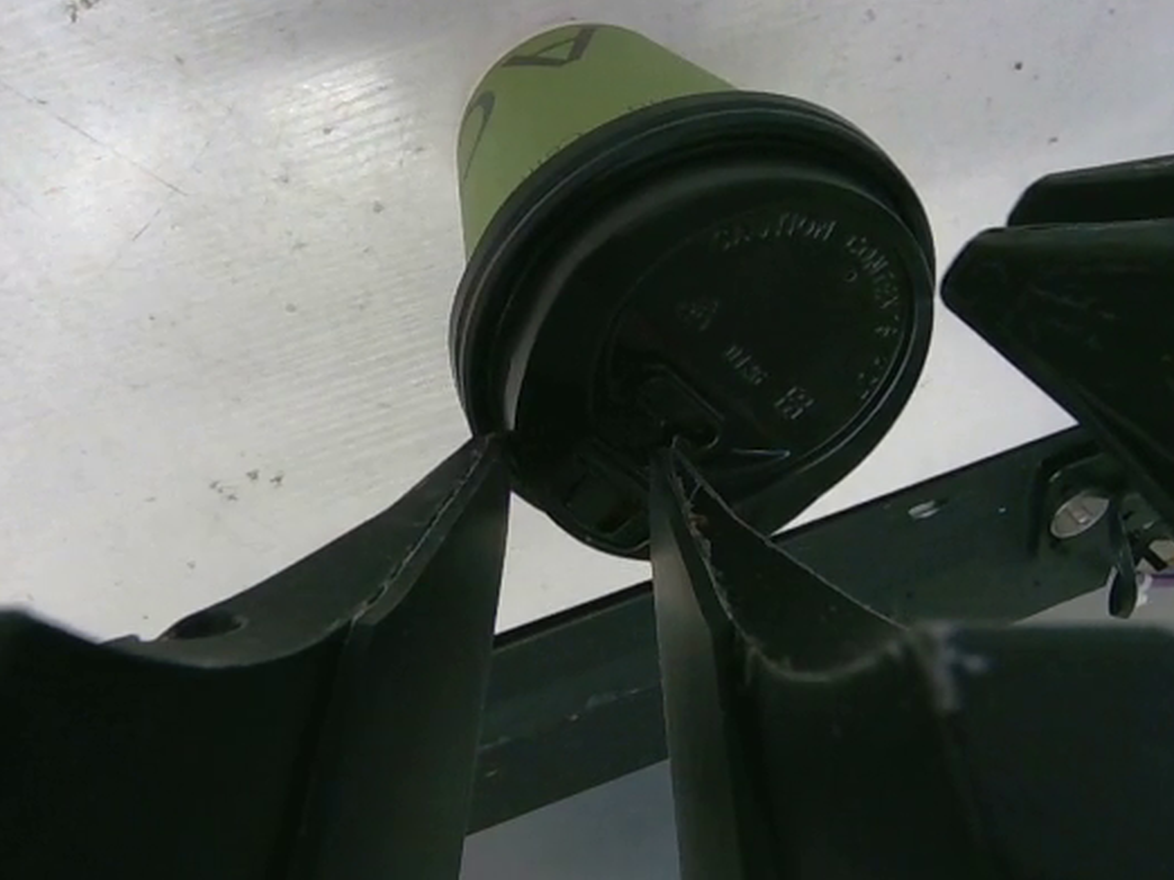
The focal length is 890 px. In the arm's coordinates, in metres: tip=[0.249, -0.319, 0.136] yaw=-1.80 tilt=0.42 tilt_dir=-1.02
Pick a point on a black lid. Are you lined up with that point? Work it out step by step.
Black lid: at (707, 275)
Where the gripper would land: (575, 460)
Offset right in the picture ≈ 0.021 m
Offset up in the picture ≈ 0.033 m
Picture right, in the arm's axes = (cos(yaw), sin(yaw)) = (cos(-1.80), sin(-1.80)) = (-0.227, -0.974)
Picture up, in the arm's axes = (-sin(yaw), cos(yaw)) = (0.974, -0.227)
Move = offset right × picture right + offset up × picture up = 0.021 × (-0.227, -0.974) + 0.033 × (0.974, -0.227) = (0.027, -0.028) m
New position = tip + move = (0.249, -0.319) + (0.027, -0.028) = (0.276, -0.347) m
Distance to move = √(0.027² + (-0.028)²) = 0.039 m
Lined up (within 0.02 m)? 0.039 ≥ 0.02, so no
